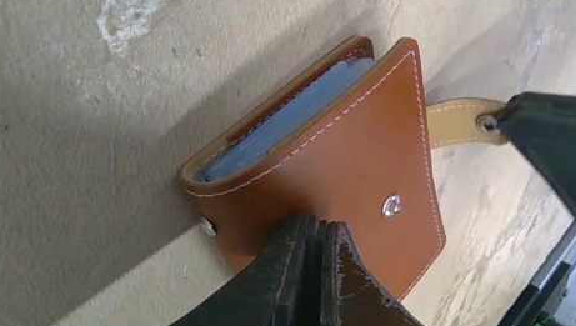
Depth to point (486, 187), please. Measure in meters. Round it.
0.31 meters
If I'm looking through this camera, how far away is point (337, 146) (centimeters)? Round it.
14 centimeters
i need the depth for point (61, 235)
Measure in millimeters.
123 millimeters
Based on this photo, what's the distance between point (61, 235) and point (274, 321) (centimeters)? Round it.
6 centimeters
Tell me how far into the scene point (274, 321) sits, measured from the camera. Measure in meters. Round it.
0.08 meters
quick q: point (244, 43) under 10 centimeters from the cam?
no
